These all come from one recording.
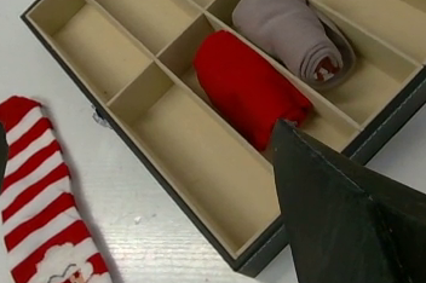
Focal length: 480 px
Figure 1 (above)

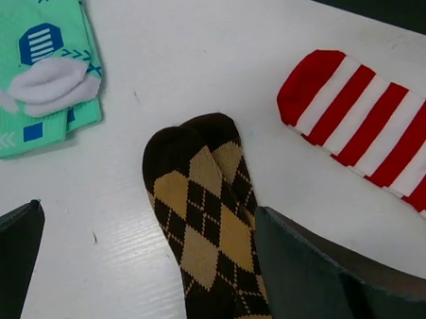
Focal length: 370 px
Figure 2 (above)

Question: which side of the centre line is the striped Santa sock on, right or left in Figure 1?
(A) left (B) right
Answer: (A)

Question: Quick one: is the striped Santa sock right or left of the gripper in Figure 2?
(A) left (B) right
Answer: (B)

